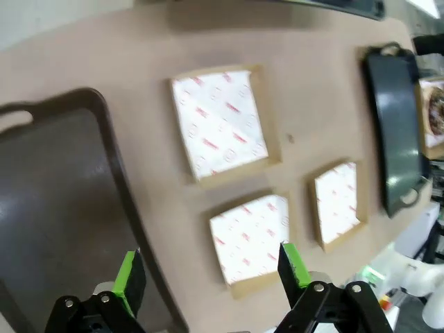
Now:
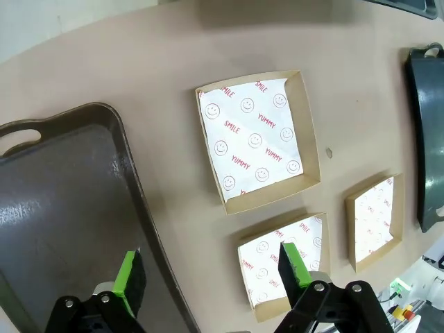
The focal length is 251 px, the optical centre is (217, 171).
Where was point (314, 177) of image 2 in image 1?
[277, 159]
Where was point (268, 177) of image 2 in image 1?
[235, 159]
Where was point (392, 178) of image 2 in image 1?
[353, 164]
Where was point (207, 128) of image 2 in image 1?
[181, 113]
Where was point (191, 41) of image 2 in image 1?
[168, 40]
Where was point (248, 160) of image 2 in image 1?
[217, 143]
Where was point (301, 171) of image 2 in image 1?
[266, 154]
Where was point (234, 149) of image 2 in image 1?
[205, 132]
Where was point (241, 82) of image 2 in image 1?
[209, 74]
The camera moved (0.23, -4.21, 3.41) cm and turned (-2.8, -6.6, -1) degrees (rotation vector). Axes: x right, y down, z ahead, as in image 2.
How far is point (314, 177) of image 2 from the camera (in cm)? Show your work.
In image 1: (277, 159)
Lens distortion: too large to triangulate
Estimated depth ≈ 31.3 cm
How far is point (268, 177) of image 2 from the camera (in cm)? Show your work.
In image 1: (235, 159)
Lens distortion: small
Without the rotation = (235, 159) rotated by (2.8, 6.6, 1) degrees = (265, 147)
Parallax in y = 147 - 177 = -30 px
Pixels from centre = 147 - 171 = -24 px
Depth = (focal length * move down - pixels from centre * move ahead) / parallax = (251 * (-4.21) - (-24) * 3.41) / (-30) = (-1056.71 - (-81.84)) / (-30) = -974.87 / (-30) = 32.5 cm
